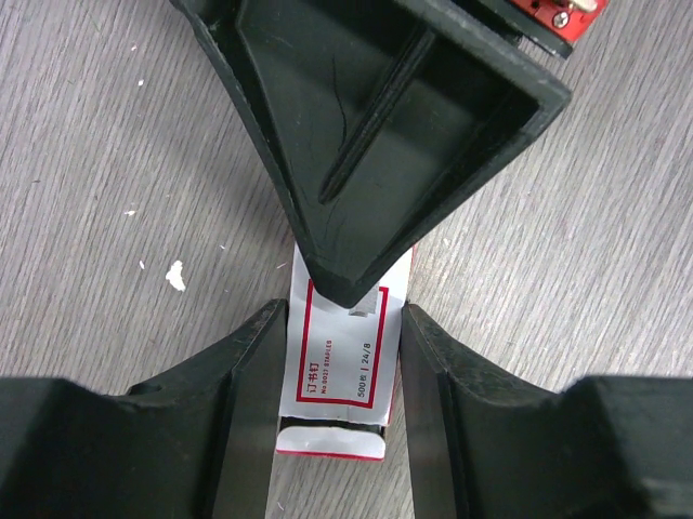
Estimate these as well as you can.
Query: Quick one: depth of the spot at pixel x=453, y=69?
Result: 78 mm
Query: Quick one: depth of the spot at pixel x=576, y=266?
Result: 154 mm
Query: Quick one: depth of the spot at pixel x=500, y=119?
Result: 77 mm
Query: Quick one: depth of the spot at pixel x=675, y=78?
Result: 150 mm
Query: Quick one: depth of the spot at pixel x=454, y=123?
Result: 84 mm
